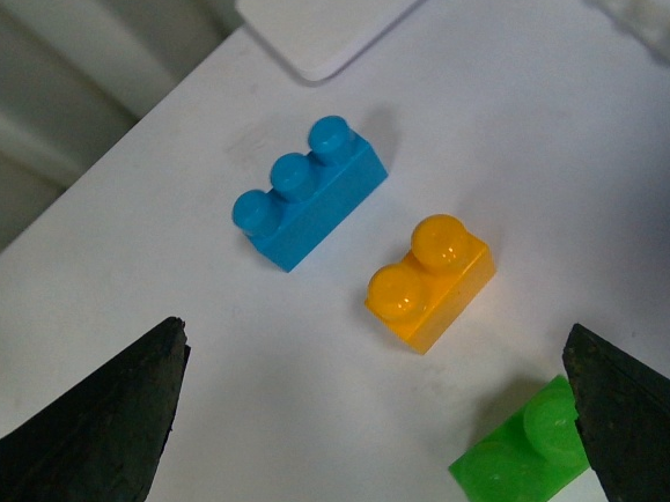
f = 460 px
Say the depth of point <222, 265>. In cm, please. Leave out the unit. 35.9
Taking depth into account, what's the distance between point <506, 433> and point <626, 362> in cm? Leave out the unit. 12.7
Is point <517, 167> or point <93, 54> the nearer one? point <517, 167>
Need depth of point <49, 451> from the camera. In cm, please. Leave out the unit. 6.1
